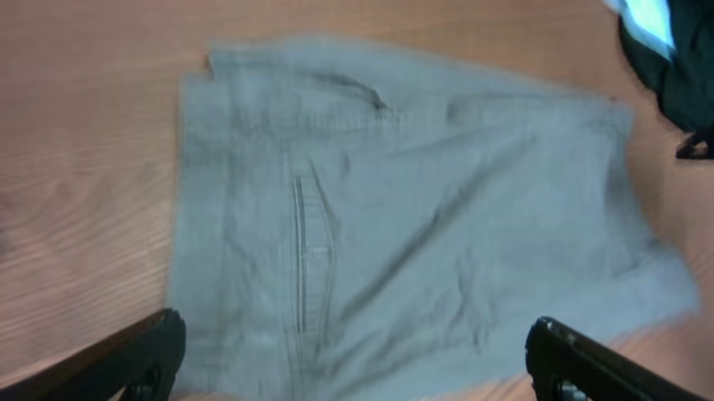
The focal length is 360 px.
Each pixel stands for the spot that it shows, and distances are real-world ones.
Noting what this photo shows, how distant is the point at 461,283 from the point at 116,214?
305 millimetres

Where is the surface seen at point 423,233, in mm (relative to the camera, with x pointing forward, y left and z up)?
(353, -63, -31)

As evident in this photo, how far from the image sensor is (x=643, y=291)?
41.8cm

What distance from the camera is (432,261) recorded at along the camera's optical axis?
1.143 feet

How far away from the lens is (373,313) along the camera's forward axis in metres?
0.320

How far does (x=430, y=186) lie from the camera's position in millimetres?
368

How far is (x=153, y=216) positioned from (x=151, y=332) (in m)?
0.239

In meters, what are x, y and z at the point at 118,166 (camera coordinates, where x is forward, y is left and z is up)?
(0.288, 0.193, 0.028)

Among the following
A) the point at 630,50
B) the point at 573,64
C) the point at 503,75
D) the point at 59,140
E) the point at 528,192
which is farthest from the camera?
the point at 630,50

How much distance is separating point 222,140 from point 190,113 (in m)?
0.037

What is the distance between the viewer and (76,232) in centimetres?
26.9

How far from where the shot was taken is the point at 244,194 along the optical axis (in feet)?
1.024

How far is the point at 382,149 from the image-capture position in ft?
1.188

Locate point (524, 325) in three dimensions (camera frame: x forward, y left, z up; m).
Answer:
(0.362, -0.167, -0.125)

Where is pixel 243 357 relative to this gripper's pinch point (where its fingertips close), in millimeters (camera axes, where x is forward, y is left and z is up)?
(187, 89, -88)

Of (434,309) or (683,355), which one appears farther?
(683,355)

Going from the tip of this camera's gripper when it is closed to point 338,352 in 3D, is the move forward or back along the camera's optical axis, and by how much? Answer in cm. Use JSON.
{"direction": "forward", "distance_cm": 20.8}

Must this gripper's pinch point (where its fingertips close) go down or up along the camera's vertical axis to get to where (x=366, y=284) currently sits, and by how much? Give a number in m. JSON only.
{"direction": "down", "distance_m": 0.040}

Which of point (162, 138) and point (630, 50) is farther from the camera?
point (630, 50)

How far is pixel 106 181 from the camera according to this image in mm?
283

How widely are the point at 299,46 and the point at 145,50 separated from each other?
139 mm

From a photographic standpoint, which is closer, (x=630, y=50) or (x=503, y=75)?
(x=503, y=75)

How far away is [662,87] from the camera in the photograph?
20.28 inches

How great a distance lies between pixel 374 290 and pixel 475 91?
10.07 inches

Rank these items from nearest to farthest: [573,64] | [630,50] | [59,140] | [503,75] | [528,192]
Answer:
[59,140] < [528,192] < [503,75] < [573,64] < [630,50]

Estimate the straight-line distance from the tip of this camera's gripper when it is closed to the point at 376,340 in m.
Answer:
0.237

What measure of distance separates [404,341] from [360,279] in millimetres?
68
